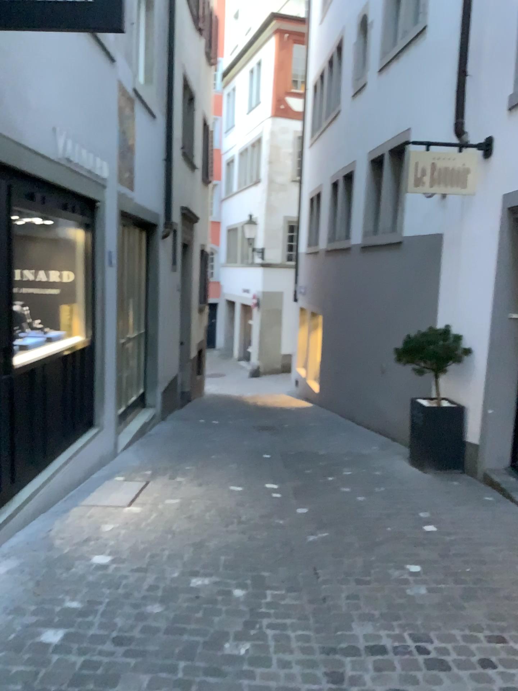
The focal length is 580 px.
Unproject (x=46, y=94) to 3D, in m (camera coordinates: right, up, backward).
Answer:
(-1.41, 1.62, -3.85)

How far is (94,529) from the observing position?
12.2 ft

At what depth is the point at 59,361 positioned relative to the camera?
4441 mm

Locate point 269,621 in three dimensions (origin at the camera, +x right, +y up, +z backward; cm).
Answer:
(6, -132, -271)

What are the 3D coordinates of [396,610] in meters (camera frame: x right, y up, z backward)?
(0.68, -1.33, -2.84)

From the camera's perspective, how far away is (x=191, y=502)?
4473 millimetres

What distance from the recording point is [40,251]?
4.01m

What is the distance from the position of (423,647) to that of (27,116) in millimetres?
3616

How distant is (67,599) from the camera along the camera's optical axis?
2771mm

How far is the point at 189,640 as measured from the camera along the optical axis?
249 cm

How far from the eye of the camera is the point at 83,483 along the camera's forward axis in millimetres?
4797

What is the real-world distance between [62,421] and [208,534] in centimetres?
160

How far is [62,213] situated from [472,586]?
12.3ft

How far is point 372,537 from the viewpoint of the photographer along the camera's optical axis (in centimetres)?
387

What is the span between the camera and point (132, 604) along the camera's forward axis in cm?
276

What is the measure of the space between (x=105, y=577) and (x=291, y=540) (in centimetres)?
128
